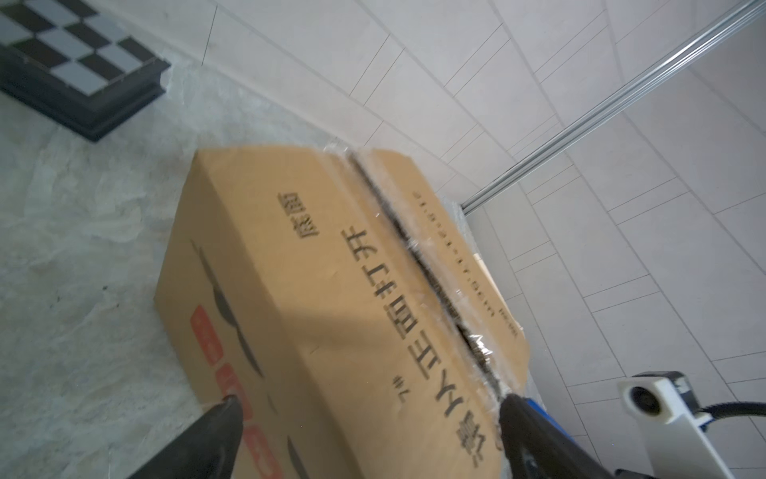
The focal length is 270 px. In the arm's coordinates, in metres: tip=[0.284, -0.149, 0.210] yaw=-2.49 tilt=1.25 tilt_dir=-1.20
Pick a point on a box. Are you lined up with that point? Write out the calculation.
Box: pixel (309, 321)
Spot straight below the gripper: (328, 421)
Gap right in the image ≈ -0.017 m
Gap up in the image ≈ 0.033 m
Image right, in the arm's axes = (cos(yaw), sin(yaw)) = (cos(-2.49), sin(-2.49)) = (-0.795, -0.606)
Image up, in the arm's axes = (-sin(yaw), cos(yaw)) = (0.606, -0.795)
Move = gap right * image right + gap up * image up = -0.017 * (-0.795, -0.606) + 0.033 * (0.606, -0.795) = (0.034, -0.016) m
Target = tip + move = (0.284, -0.149) + (0.034, -0.016) = (0.318, -0.165) m
Distance to move = sqrt(0.034^2 + (-0.016)^2) = 0.038 m
Lined up (within 0.02 m)? 0.038 >= 0.02, so no
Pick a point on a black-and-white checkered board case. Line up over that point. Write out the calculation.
Black-and-white checkered board case: pixel (76, 67)
Spot straight below the gripper: (328, 421)
Gap right in the image ≈ -0.219 m
Gap up in the image ≈ 0.268 m
Image right, in the arm's axes = (cos(yaw), sin(yaw)) = (cos(-2.49), sin(-2.49)) = (-0.795, -0.606)
Image up, in the arm's axes = (-sin(yaw), cos(yaw)) = (0.606, -0.795)
Move = gap right * image right + gap up * image up = -0.219 * (-0.795, -0.606) + 0.268 * (0.606, -0.795) = (0.337, -0.080) m
Target = tip + move = (0.284, -0.149) + (0.337, -0.080) = (0.621, -0.229) m
Distance to move = sqrt(0.337^2 + (-0.080)^2) = 0.346 m
Lined up already (within 0.02 m)? 0.346 >= 0.02, so no
